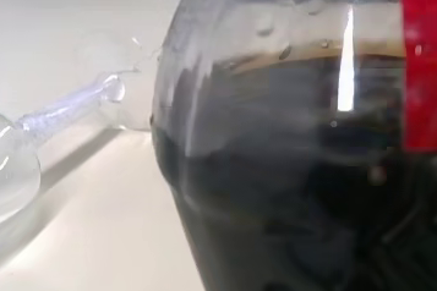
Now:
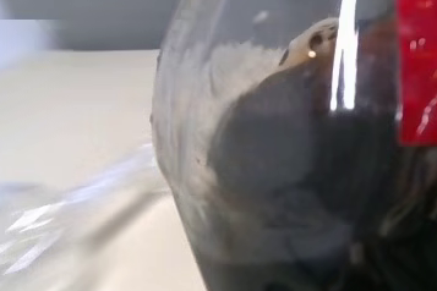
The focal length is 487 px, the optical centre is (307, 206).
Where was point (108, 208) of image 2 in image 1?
[62, 141]
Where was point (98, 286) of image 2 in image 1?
[47, 216]
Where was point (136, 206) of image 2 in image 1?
[92, 140]
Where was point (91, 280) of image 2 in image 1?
[39, 210]
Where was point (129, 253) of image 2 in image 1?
[82, 185]
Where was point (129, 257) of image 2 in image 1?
[82, 189]
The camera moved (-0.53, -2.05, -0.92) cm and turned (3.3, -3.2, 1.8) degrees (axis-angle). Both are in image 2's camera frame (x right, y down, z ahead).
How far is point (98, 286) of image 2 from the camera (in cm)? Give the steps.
Same point in image 1: (47, 216)
Lens distortion: small
Corrected for the turn = (47, 216) rotated by (-3.3, 3.2, -1.8) degrees = (81, 251)
Parallax in y = 251 - 286 = -35 px
Pixels from centre = 251 - 206 = 45 px
Depth = (focal length · move down - pixels from centre · move ahead) / parallax = (487 · (-2.05) - 45 · (-0.92)) / (-35) = (-998.35 - (-41.4)) / (-35) = -956.95 / (-35) = 27.3 cm
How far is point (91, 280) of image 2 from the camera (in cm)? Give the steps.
Same point in image 1: (39, 210)
Lens distortion: small
Corrected for the turn = (39, 210) rotated by (-3.3, 3.2, -1.8) degrees = (73, 245)
Parallax in y = 245 - 280 = -35 px
Pixels from centre = 245 - 206 = 39 px
Depth = (focal length · move down - pixels from centre · move ahead) / parallax = (487 · (-2.05) - 39 · (-0.92)) / (-35) = (-998.35 - (-35.88)) / (-35) = -962.47 / (-35) = 27.5 cm
